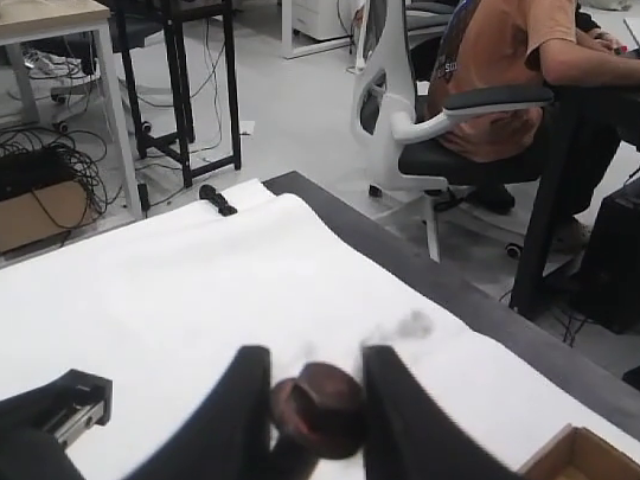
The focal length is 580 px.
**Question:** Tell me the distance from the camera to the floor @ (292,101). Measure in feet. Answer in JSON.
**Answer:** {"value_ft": 10.0}

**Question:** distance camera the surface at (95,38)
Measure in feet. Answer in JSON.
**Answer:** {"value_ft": 5.6}

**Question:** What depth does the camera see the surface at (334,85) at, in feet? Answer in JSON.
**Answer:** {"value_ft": 10.6}

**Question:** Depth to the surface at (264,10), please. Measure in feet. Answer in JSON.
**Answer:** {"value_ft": 14.2}

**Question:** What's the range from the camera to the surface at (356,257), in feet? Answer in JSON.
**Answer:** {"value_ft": 2.4}

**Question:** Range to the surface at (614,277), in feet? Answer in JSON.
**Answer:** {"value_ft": 5.3}

